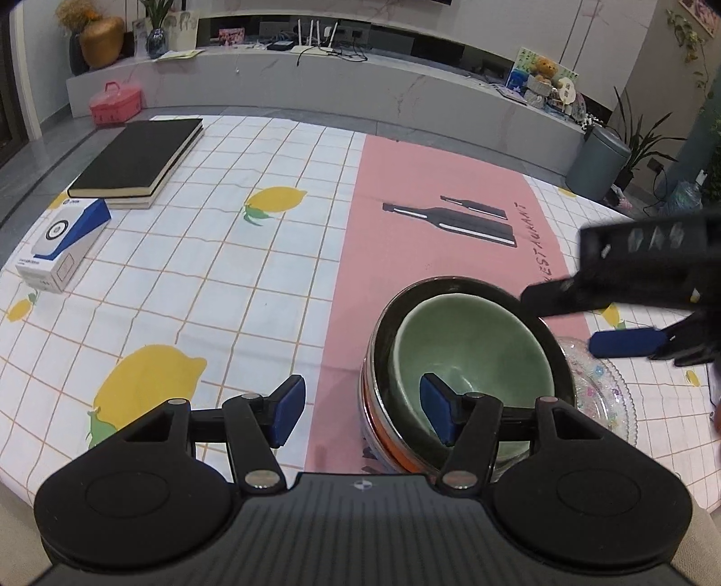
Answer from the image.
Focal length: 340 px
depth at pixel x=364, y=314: 11.3 in
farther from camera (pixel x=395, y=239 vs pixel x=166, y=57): pixel x=166, y=57
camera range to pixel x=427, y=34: 50.4 in
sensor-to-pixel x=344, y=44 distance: 52.8 in
